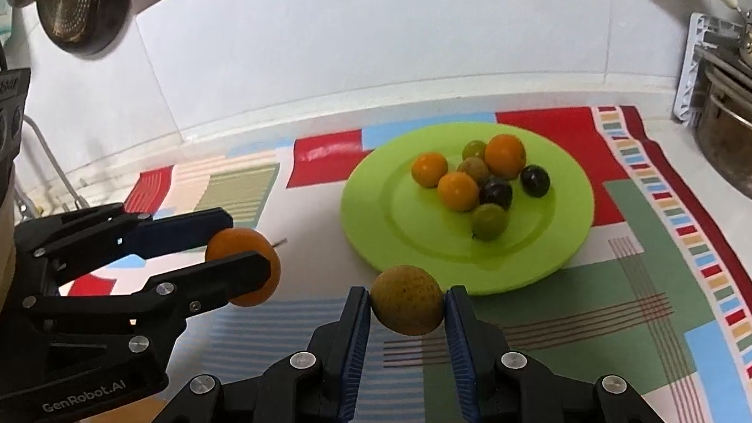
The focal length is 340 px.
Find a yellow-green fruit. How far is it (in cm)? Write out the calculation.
Pixel: (406, 297)
Edges: (402, 265), (412, 335)
Size in pixels = √((412 − 402)² + (335 − 265)²) = 71 px
Physical size ≈ 2.4 cm
Depth = focal length × physical size ÷ size in pixels = 340 × 2.4 ÷ 71 = 11.5 cm
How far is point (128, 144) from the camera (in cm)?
40.6
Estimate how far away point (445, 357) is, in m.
0.197
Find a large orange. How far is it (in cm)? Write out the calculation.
Pixel: (505, 152)
Edges: (490, 140), (520, 171)
Size in pixels = √((520 − 490)² + (171 − 140)²) = 43 px
Physical size ≈ 3.9 cm
Depth = focal length × physical size ÷ size in pixels = 340 × 3.9 ÷ 43 = 30.8 cm
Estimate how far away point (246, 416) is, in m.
0.061
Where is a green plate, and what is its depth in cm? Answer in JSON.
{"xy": [397, 222], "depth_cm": 28.6}
